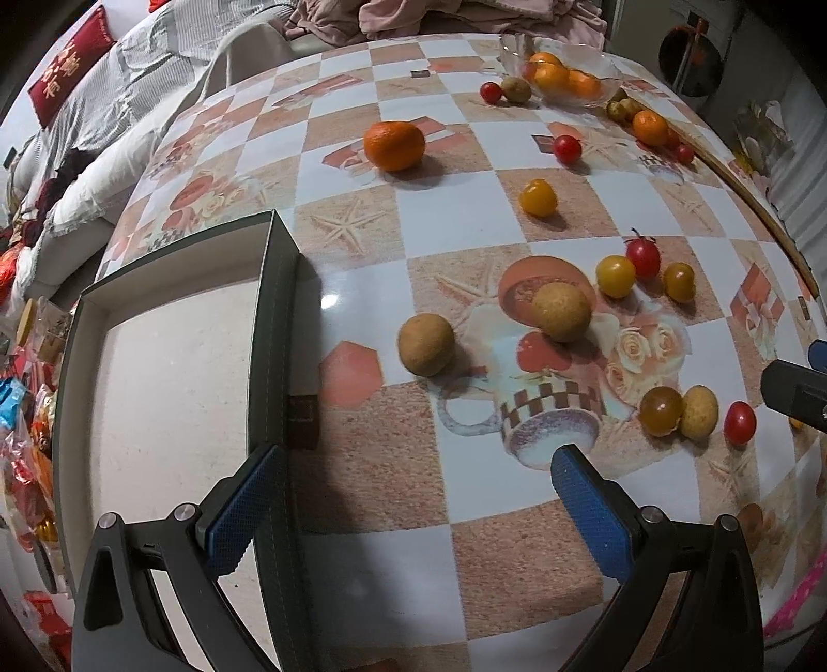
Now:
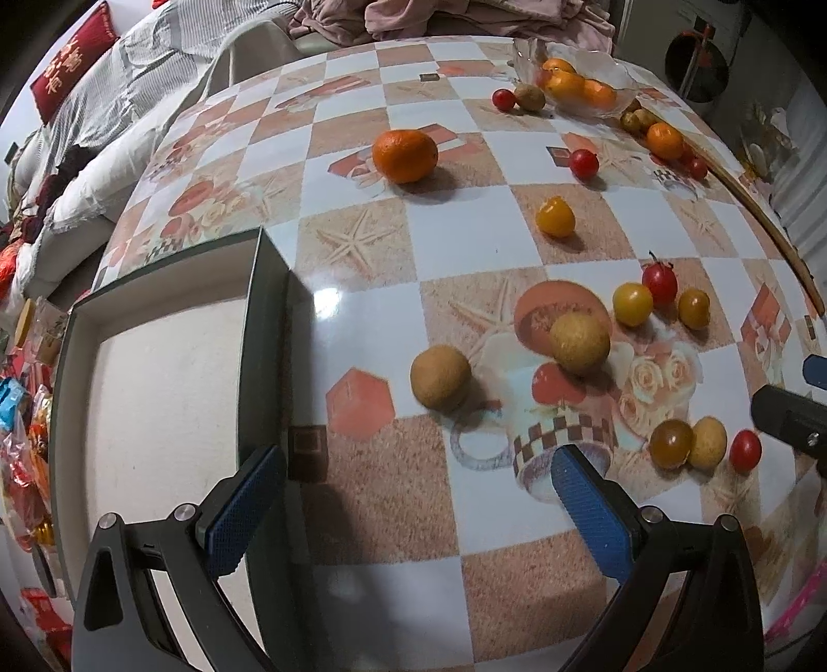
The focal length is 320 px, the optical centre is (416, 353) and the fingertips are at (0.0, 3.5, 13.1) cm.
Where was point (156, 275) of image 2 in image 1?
[162, 261]
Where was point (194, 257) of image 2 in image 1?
[202, 242]
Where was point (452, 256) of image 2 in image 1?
[438, 236]
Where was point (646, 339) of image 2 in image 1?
[631, 311]
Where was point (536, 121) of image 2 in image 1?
[522, 112]
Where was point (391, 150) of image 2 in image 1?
[380, 140]
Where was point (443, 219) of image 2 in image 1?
[430, 203]
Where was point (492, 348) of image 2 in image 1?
[478, 318]
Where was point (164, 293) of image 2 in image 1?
[170, 278]
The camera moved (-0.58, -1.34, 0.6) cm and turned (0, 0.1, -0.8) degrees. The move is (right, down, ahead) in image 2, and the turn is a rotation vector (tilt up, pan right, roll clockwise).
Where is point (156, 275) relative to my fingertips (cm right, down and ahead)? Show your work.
Same point in image 1: (162, 261)
Lens distortion: too large to triangulate
Depth ≈ 14.6 cm
Right of the camera ≈ -16.3 cm
Down from the camera ≈ -4.9 cm
From the fingertips = (right, down, depth) - fingertips = (-16.3, -4.9, 14.6) - (0.0, 3.5, 13.1) = (-16.3, -8.4, 1.5) cm
Between the fingers? no
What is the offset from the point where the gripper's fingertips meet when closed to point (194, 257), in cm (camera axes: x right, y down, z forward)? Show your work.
Same point in image 1: (202, 242)
Lens distortion: too large to triangulate
Depth ≈ 14.1 cm
Right of the camera ≈ -12.4 cm
Down from the camera ≈ -5.3 cm
From the fingertips = (right, down, depth) - fingertips = (-12.4, -5.3, 14.1) - (0.0, 3.5, 13.1) = (-12.4, -8.8, 1.0) cm
Between the fingers? no
